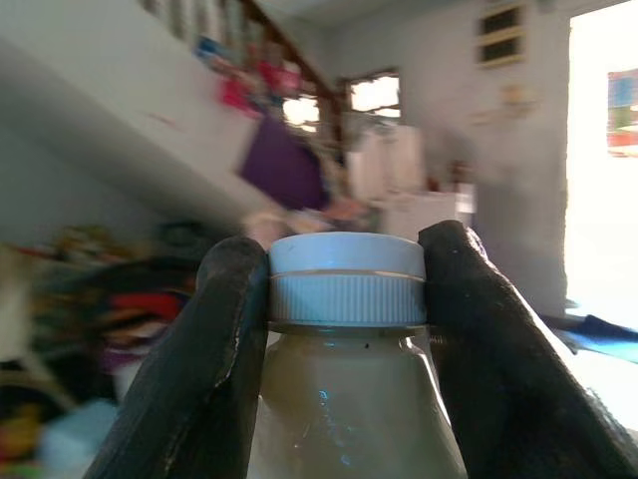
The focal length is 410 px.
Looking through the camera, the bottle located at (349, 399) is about 3.1 inches away.
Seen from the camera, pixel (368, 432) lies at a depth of 3.1 inches.
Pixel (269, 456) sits 3.5 inches from the camera.
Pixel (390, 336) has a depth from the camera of 3.3 inches.
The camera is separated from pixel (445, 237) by 3.6 inches.
